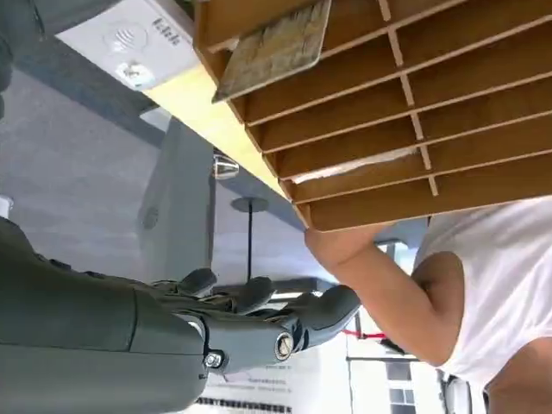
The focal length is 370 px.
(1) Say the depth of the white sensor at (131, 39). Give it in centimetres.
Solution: Close to 24.8 centimetres.
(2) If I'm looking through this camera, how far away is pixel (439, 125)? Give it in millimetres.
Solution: 233 millimetres from the camera.
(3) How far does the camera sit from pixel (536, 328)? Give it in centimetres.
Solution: Approximately 69.1 centimetres.
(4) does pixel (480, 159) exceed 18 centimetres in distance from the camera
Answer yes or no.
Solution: Yes.
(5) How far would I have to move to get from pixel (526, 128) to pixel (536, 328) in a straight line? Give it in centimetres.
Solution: I get 61.4 centimetres.
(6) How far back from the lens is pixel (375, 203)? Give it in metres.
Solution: I'd estimate 0.285 metres.
